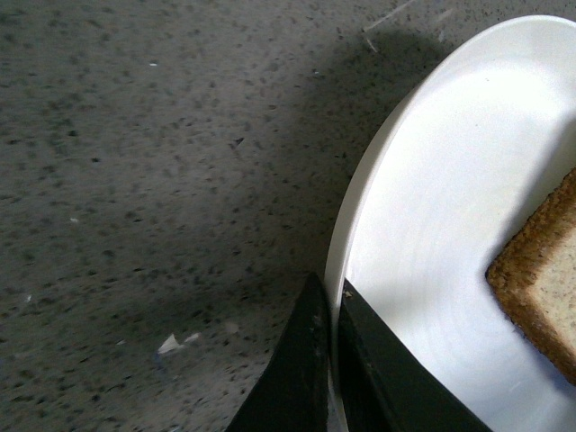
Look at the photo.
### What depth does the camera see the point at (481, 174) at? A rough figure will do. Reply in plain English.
Roughly 14 cm from the viewpoint.

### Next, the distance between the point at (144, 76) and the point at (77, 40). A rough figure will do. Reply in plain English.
Somewhere around 2 cm.

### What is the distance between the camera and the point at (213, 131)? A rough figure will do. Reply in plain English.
Around 11 cm.

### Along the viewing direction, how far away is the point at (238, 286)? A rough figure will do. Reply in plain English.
12 cm, roughly.

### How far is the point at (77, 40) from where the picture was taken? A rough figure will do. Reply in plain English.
Depth: 9 cm.

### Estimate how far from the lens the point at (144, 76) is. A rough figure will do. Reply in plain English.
About 10 cm.

